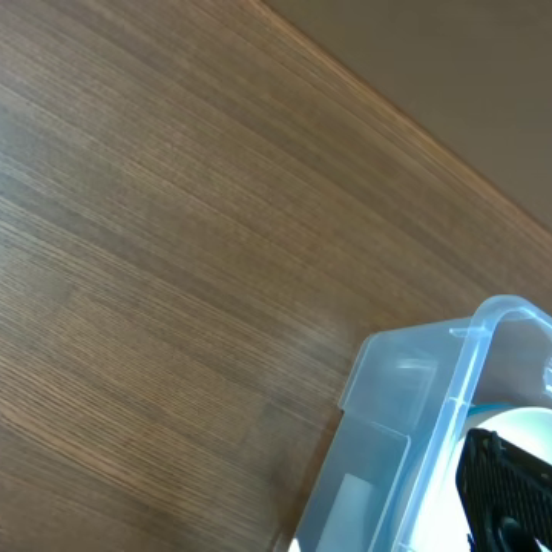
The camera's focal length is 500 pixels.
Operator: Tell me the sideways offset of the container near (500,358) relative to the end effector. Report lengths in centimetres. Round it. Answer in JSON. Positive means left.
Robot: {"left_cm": -20}
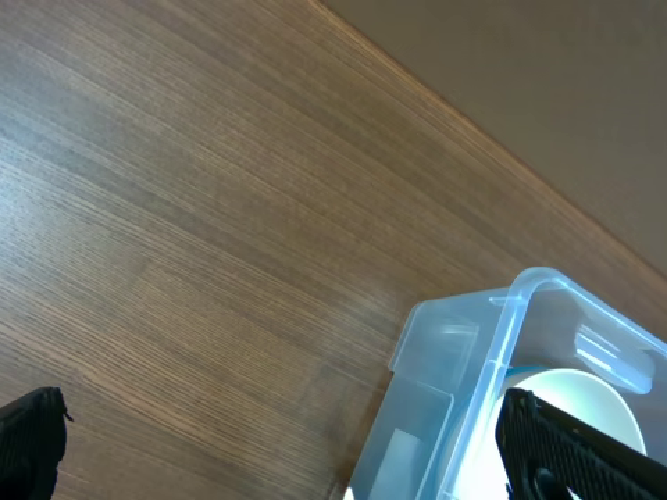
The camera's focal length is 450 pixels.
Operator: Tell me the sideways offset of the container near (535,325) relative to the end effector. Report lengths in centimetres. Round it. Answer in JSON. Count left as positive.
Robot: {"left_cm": -19}
